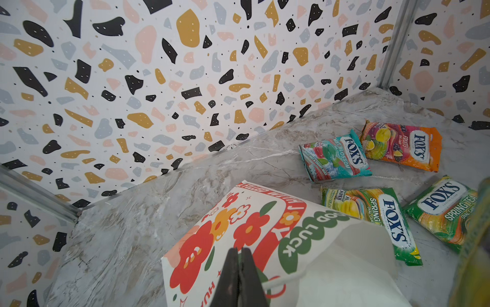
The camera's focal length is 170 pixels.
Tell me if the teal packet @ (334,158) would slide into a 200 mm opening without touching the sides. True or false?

True.

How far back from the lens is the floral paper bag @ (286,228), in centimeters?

The floral paper bag @ (286,228) sits 13.9 cm from the camera.

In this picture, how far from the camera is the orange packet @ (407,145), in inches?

Seen from the camera, the orange packet @ (407,145) lies at a depth of 16.2 in.

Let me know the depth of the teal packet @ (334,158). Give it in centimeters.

The camera sees the teal packet @ (334,158) at a depth of 42.6 cm.

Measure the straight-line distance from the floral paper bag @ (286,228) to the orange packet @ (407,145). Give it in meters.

The vector from the floral paper bag @ (286,228) to the orange packet @ (407,145) has a length of 0.461 m.

